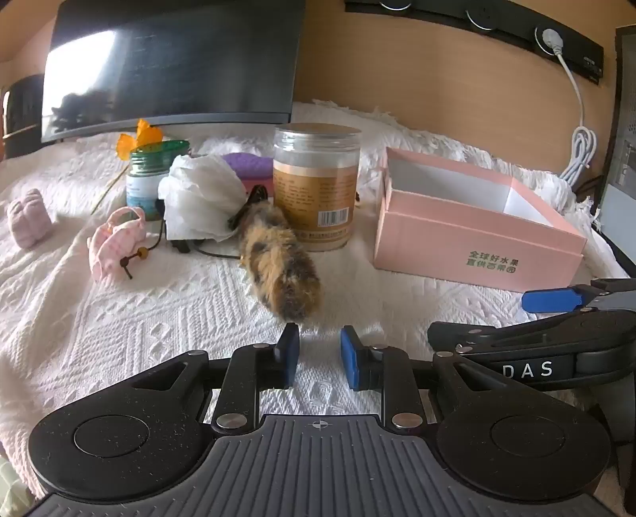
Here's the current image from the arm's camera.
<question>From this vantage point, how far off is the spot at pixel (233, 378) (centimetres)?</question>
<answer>Approximately 8 centimetres.</answer>
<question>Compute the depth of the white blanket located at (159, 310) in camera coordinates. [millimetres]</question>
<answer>177 millimetres, roughly.</answer>
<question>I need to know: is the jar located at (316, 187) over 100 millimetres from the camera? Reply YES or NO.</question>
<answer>YES</answer>
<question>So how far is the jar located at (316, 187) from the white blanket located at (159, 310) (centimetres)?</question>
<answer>My estimate is 15 centimetres.</answer>
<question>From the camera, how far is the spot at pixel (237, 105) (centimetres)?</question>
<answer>Depth: 37 centimetres.</answer>
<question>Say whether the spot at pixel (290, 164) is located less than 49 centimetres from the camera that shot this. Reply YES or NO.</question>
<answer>YES</answer>
